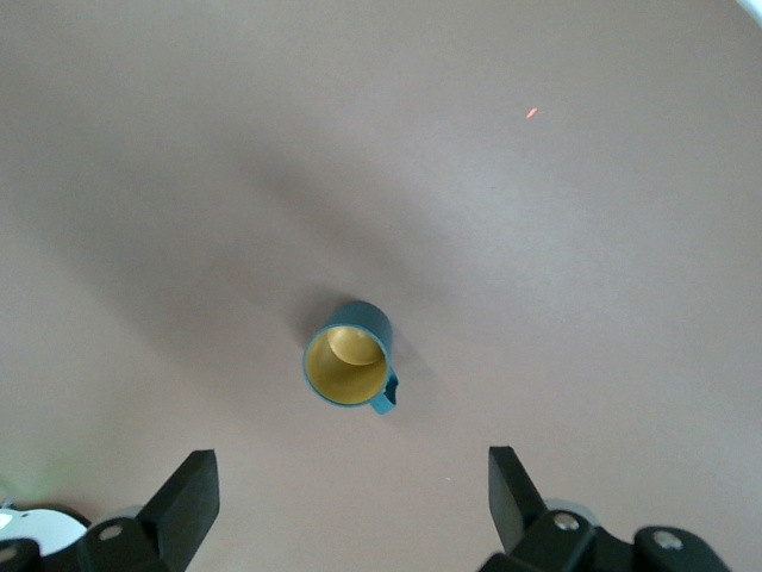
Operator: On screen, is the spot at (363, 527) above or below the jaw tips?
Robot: The spot at (363, 527) appears below the jaw tips in the picture.
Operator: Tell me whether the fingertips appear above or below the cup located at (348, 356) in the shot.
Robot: The fingertips appear below the cup located at (348, 356) in the shot.
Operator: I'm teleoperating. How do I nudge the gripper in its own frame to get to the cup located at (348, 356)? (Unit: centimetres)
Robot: The gripper should go 2.5 cm to the left, 5.6 cm down and 34.2 cm forward.
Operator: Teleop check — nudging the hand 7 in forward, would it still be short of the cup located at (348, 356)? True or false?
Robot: True.
